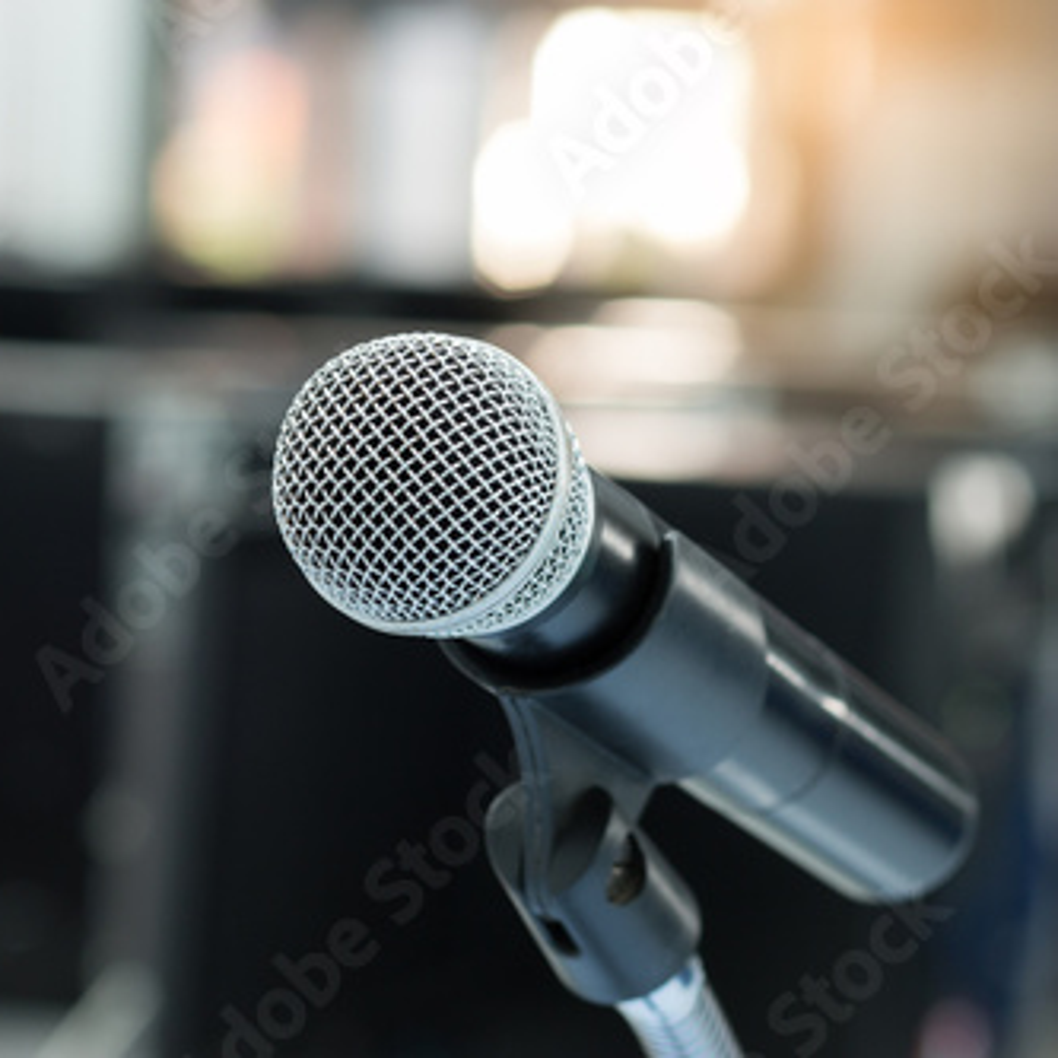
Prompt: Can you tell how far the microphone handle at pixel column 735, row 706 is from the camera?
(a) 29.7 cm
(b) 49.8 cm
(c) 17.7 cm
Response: b

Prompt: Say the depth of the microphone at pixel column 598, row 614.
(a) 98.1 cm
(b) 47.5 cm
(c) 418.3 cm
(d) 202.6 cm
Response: b

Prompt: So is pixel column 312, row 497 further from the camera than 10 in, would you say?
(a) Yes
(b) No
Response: a

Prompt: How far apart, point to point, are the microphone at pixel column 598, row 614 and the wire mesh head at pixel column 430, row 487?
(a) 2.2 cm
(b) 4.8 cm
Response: b

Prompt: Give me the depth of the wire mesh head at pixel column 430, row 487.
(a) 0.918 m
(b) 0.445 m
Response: b

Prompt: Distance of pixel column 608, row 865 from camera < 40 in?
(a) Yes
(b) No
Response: a

